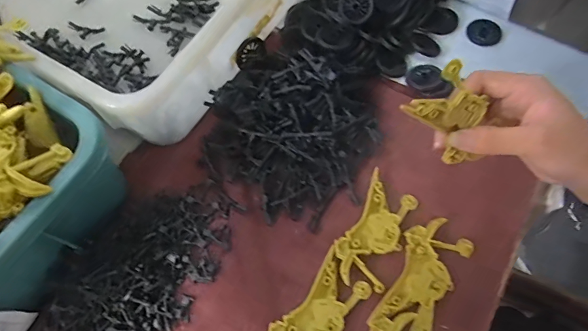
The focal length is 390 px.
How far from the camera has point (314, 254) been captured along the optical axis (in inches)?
13.46

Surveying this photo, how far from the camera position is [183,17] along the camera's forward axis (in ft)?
1.537

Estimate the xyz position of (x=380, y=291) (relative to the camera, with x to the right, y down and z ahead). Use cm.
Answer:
(7.1, 10.4, 32.1)

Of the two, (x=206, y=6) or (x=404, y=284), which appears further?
(x=206, y=6)

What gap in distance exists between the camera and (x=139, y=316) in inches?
12.32

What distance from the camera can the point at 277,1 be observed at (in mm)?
445

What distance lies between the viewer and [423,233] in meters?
0.334

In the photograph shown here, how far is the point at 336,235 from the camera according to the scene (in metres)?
0.349

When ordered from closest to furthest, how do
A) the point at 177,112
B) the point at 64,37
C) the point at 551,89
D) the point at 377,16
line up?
the point at 551,89, the point at 177,112, the point at 377,16, the point at 64,37

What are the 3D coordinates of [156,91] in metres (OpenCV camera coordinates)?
(-0.116, -0.062, 0.328)

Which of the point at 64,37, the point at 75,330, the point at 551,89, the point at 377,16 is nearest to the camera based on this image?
the point at 551,89

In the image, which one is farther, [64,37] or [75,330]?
[64,37]

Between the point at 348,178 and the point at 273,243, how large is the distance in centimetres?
9.1

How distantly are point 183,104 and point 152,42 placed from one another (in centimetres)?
13.0

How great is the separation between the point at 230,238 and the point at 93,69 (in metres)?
0.255

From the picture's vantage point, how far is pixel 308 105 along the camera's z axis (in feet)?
1.224

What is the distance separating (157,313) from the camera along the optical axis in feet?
1.036

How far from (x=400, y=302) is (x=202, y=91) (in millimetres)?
261

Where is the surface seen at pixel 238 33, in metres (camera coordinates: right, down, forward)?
(-0.056, -0.133, 0.391)

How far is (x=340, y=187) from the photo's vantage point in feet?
1.178

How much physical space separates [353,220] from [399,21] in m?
0.225

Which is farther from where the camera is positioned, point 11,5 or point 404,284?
point 11,5

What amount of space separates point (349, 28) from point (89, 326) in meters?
0.360
